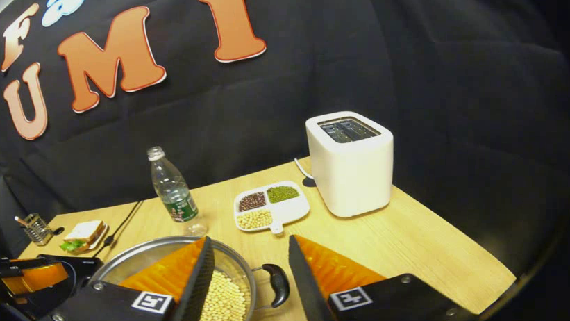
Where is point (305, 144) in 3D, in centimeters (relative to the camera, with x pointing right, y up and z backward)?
(7.0, 6.0, -73.9)

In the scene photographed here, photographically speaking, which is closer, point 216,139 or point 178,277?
point 178,277

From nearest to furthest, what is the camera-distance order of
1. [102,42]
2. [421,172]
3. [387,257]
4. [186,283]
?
[186,283]
[387,257]
[102,42]
[421,172]

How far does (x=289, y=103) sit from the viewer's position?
0.670 metres

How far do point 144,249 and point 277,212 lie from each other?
259 millimetres

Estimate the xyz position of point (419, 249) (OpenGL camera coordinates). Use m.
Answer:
(0.210, -0.155, -0.266)

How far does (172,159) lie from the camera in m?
0.634

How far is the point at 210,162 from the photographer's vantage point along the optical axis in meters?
0.673

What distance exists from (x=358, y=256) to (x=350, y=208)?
0.095 m

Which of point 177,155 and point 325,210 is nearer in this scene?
point 325,210

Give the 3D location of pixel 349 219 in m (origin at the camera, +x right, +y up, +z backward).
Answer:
(0.118, -0.121, -0.376)

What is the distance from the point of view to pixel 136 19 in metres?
0.425

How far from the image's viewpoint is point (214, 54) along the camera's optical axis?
550mm

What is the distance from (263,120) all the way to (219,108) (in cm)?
14.2

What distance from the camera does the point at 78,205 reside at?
1.862 ft

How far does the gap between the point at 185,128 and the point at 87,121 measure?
0.347m

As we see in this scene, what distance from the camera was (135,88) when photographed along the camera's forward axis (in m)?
0.515

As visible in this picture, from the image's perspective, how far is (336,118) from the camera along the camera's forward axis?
437mm

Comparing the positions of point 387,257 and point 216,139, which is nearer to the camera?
point 387,257

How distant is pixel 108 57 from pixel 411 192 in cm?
125.2

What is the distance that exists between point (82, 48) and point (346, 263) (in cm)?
84.9

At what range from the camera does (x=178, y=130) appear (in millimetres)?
606

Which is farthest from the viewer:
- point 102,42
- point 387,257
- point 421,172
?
point 421,172
